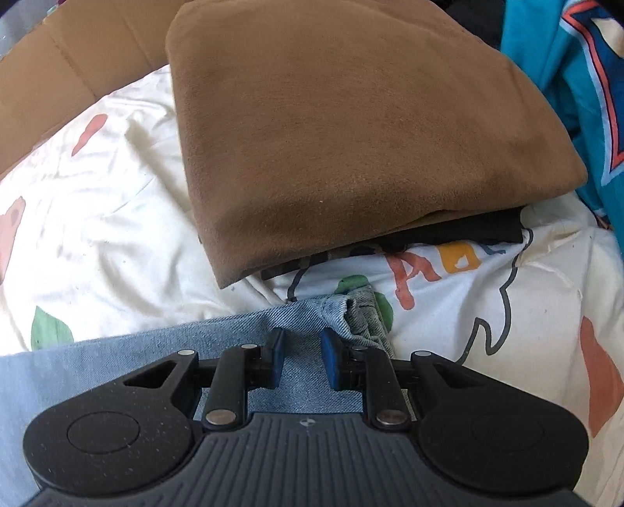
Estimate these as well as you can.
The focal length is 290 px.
Query: Please tell me the depth of pixel column 379, row 134 as seen from the camera.
Result: 12.6cm
Query: Please tell me the depth of pixel column 392, row 449 as seen from the camera.
Result: 4.6cm
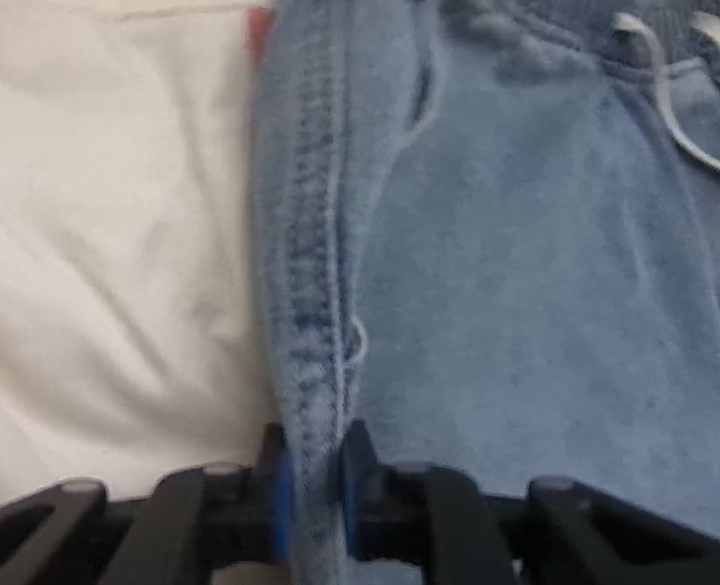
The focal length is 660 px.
Query: Please tell me the depth of pixel column 220, row 435 as seen from the camera.
Result: 16.5cm
Query: Please tell me the depth of pixel column 137, row 160 as seen from the camera.
Result: 16.0cm
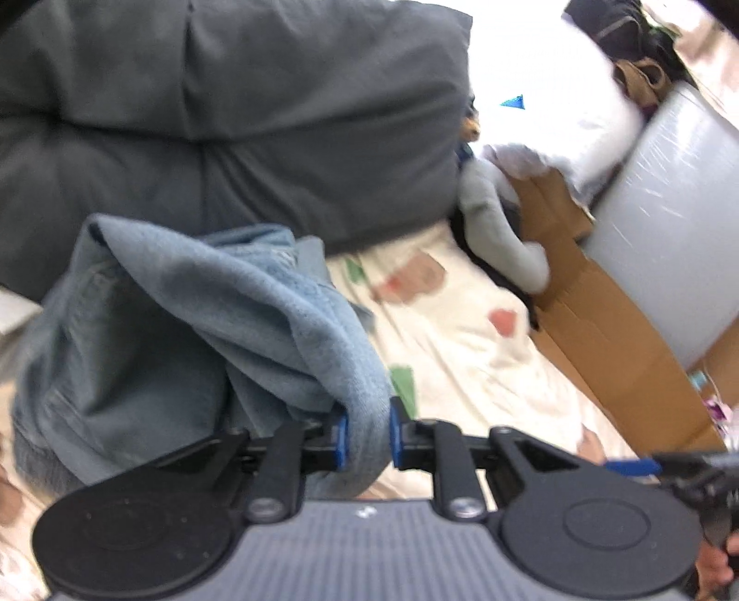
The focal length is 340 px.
Query: Please tell me the depth of pixel column 608, row 185 as seen from the camera.
Result: 60.3cm
Query: Please tell me the depth of pixel column 602, row 259 as seen from the camera.
Result: 65.5cm
